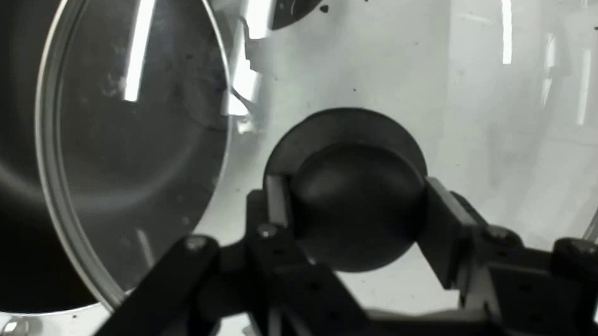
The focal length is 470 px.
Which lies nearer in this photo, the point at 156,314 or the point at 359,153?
the point at 156,314

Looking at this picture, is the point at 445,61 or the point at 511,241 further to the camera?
the point at 445,61

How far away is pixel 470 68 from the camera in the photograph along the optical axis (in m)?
0.34

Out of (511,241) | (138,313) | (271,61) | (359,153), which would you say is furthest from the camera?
(271,61)

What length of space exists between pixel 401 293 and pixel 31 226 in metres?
0.30

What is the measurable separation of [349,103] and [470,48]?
9.0 cm

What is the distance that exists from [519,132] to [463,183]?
5.3 cm

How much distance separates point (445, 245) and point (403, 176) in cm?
2.5

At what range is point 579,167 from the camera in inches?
14.09

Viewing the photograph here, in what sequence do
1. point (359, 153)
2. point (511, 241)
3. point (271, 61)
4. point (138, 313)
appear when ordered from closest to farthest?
point (138, 313) < point (511, 241) < point (359, 153) < point (271, 61)

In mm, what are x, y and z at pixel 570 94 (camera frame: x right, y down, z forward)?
(190, -52, 342)

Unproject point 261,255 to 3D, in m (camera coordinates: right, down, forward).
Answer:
(-0.009, 0.022, 0.116)

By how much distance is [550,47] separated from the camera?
1.091ft

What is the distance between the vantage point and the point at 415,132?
35.0 cm

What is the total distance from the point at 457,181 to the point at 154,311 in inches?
12.06

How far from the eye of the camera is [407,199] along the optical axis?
15.5 centimetres

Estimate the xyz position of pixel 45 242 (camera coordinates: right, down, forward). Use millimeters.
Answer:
(-195, 58, 346)

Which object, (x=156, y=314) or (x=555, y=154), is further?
(x=555, y=154)

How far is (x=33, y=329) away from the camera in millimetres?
406

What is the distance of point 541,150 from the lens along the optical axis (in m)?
0.35

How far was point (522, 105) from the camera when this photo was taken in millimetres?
344

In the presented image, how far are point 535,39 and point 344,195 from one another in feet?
0.82

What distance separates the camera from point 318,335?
0.279 ft
